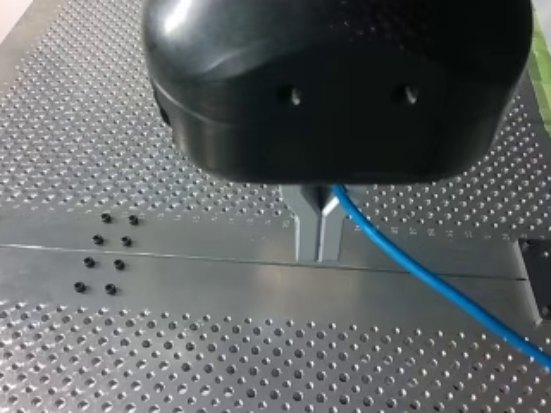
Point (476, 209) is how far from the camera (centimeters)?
59.6 centimeters.
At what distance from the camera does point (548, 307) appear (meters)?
0.503 meters.
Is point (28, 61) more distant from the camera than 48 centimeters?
Yes.
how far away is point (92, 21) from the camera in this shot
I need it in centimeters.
85.7 centimeters.
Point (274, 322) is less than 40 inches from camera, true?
Yes.
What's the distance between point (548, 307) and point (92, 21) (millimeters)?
770 millimeters.
